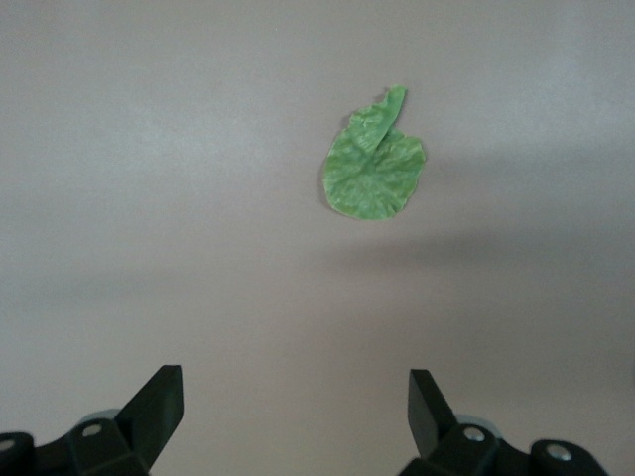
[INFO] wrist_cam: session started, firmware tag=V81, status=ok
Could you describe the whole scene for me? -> A single crinkled green piece that looks like a leaf lies on a smooth, plain greyish-beige surface. Two black gripper fingers reach in from the bottom corners, and they aren't holding anything. The rest of the surface is bare.
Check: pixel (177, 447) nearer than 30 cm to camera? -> nope
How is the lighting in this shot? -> The light is soft and rather dim, with faint glare and blurry shadows.
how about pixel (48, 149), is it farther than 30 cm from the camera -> yep
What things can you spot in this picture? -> A green leaf-like piece, two black gripper fingers, a plain surface
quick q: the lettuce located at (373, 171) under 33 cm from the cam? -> nope
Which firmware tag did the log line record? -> V81
